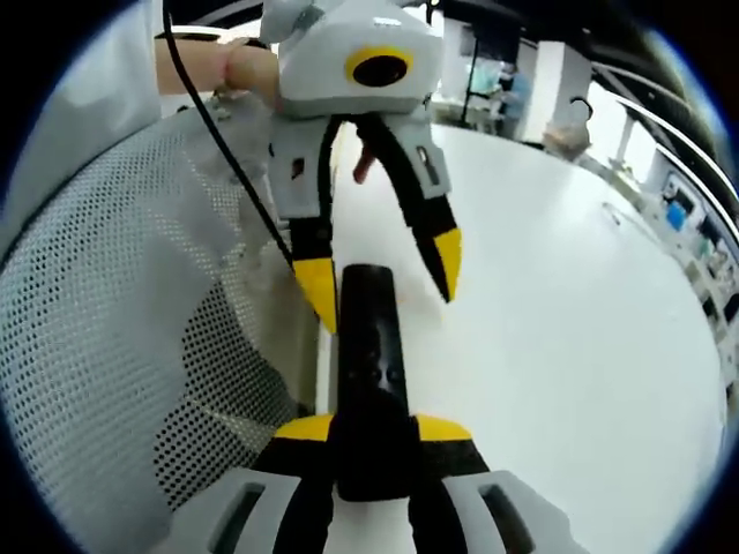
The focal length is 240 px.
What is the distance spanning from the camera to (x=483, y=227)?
0.24 meters

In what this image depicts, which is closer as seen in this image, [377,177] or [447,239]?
[447,239]

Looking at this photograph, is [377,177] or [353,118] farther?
[377,177]

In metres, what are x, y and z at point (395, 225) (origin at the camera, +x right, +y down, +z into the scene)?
(0.024, -0.070, 0.232)

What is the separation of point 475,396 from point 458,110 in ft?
7.70

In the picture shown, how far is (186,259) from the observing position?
139 millimetres

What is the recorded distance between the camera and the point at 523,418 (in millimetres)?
118

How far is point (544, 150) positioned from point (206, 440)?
2427 millimetres

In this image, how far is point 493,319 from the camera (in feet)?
0.54

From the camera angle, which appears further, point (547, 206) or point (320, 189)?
point (547, 206)

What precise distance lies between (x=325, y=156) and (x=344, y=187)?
0.592 feet

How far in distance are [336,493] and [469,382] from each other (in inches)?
3.96

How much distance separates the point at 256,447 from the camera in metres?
0.12

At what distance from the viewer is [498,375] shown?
0.453ft

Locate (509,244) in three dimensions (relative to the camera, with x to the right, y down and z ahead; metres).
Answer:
(0.147, -0.056, 0.224)

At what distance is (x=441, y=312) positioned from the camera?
16.9 centimetres

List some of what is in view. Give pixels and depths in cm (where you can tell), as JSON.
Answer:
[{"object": "remote", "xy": [372, 392], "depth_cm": 11.2}, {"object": "black cable", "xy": [225, 152]}]

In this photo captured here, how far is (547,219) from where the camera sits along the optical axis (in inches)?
10.65
